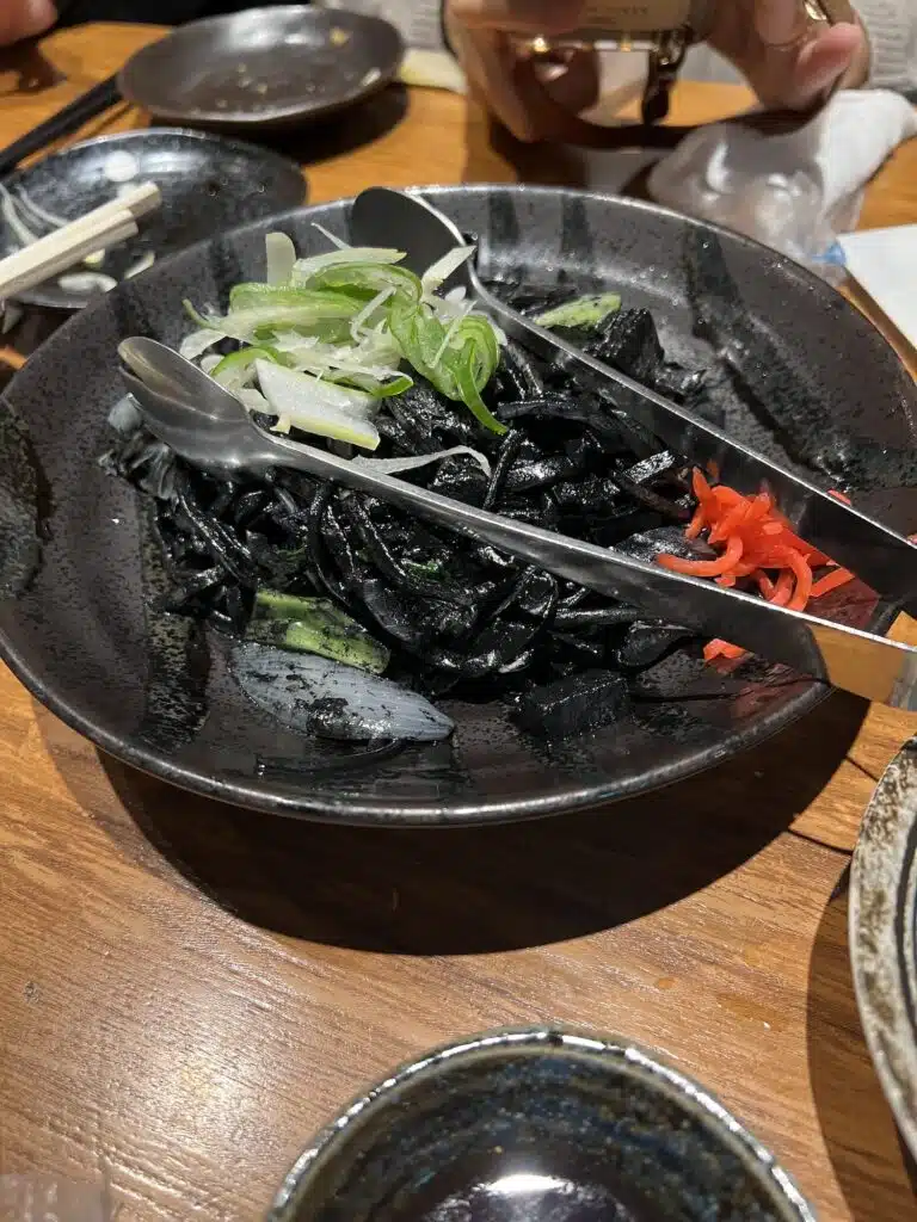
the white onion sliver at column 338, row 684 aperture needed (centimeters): 2
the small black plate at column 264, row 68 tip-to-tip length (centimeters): 14
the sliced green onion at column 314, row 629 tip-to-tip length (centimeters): 4
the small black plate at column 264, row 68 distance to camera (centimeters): 64
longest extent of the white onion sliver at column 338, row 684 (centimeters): 6
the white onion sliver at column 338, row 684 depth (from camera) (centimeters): 33
